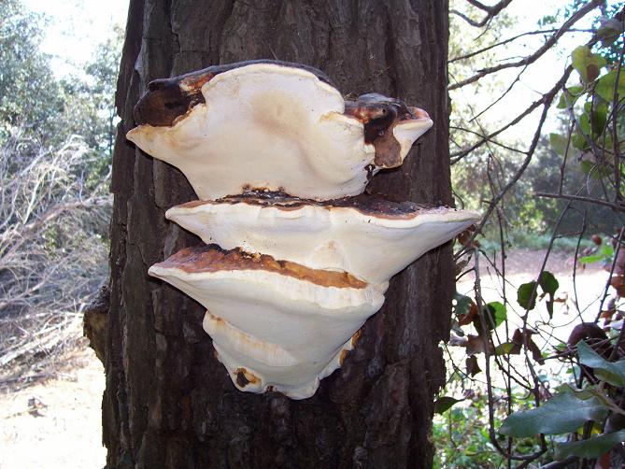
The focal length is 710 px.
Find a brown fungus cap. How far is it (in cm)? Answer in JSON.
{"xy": [325, 231], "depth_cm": 60.9}
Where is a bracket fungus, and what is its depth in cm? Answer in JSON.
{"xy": [287, 212], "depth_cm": 58.2}
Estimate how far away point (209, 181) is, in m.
0.686
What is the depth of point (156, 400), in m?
0.765
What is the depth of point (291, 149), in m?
0.629
